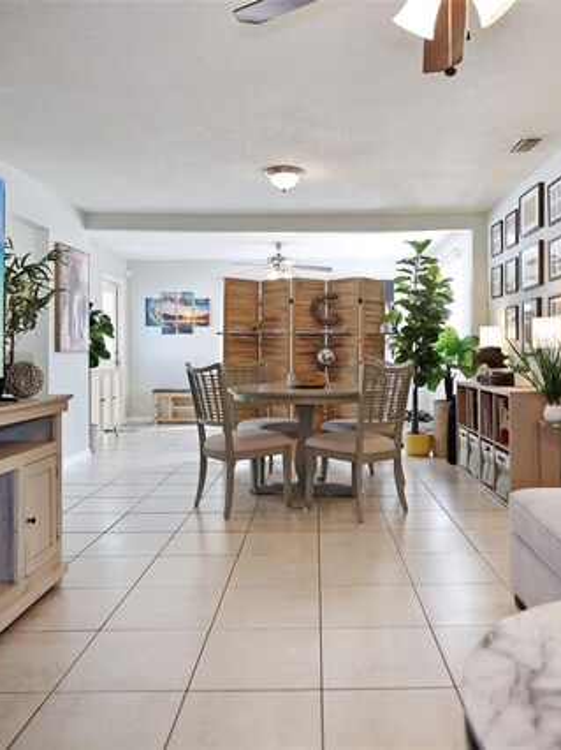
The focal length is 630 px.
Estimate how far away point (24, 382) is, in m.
2.746
